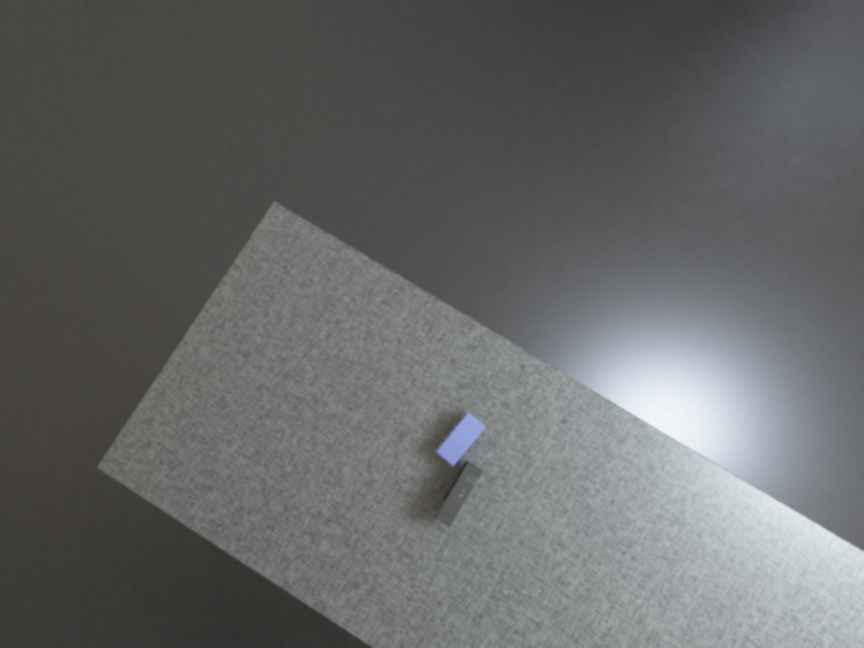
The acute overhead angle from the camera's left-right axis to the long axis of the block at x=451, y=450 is 50°.
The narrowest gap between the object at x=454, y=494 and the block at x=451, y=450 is 0.5in.
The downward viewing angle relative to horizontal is 82°.
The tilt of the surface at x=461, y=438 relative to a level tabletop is 1°.
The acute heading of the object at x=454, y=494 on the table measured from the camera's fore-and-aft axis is 33°.
